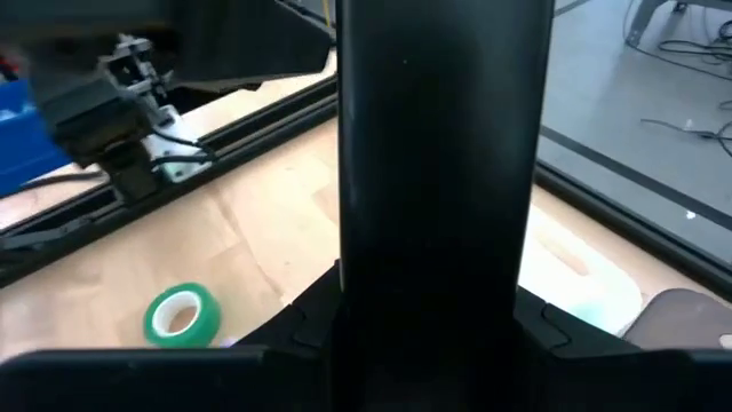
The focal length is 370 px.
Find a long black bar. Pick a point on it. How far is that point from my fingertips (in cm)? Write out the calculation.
Where the fingertips would meet: at (403, 271), depth ~ 10.9 cm
Long black bar: at (443, 57), depth ~ 6.0 cm
Forward = object depth - fingertip depth = 6.0 - 10.9 = -4.9 cm
Right of the fingertips ~ 0.2 cm
Down from the fingertips ~ -4.3 cm
Straight-line distance = sqrt(forward**2 + right**2 + down**2) = sqrt((-4.9)**2 + 0.2**2 + (-4.3)**2) = 6.5 cm
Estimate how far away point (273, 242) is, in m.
0.406
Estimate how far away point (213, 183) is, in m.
0.479
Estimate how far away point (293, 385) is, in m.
0.045
